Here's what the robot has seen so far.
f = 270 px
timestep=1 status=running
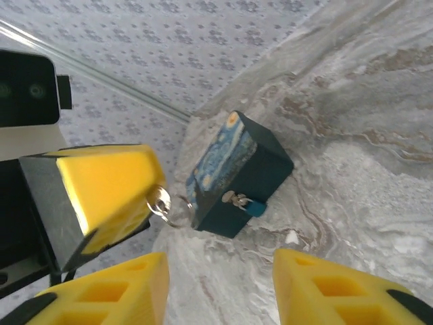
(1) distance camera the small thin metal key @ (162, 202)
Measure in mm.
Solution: 120 mm
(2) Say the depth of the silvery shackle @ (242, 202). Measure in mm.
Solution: 385 mm
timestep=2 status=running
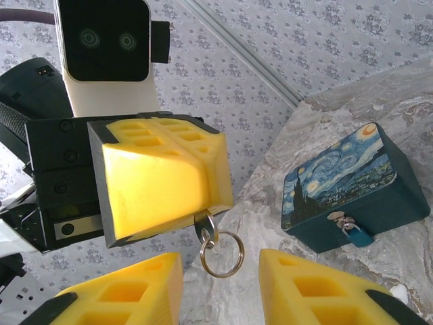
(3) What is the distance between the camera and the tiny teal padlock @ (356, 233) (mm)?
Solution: 342 mm
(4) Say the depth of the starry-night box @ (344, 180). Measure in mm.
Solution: 344 mm
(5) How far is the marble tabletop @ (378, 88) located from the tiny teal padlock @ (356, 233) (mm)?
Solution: 347 mm
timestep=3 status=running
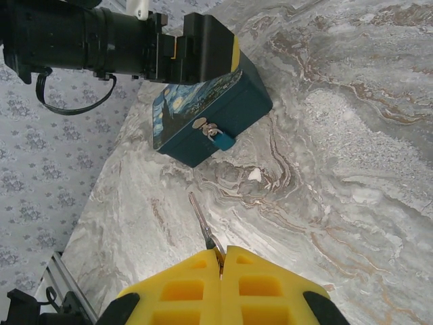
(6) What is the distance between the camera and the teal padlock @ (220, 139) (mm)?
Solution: 377 mm
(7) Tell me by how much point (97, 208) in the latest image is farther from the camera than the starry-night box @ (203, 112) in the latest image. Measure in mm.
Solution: 286 mm
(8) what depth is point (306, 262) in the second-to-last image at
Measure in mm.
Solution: 80 mm
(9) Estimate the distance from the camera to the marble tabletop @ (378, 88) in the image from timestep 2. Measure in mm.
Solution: 537 mm
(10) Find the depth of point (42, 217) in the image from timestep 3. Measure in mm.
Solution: 661 mm
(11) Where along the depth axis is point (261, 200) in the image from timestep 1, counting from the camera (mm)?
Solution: 395 mm
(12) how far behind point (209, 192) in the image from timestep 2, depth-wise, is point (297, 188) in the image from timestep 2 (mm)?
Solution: 347 mm
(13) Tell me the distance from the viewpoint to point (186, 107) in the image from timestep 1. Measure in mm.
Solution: 895 mm
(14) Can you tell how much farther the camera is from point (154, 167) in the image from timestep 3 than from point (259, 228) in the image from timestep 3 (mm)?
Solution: 219 mm
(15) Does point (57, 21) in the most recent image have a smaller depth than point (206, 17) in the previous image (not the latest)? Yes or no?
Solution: yes
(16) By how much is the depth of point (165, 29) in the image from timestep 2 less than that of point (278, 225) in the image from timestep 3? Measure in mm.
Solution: 144 mm
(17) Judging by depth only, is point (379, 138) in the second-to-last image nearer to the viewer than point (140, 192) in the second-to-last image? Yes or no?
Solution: no
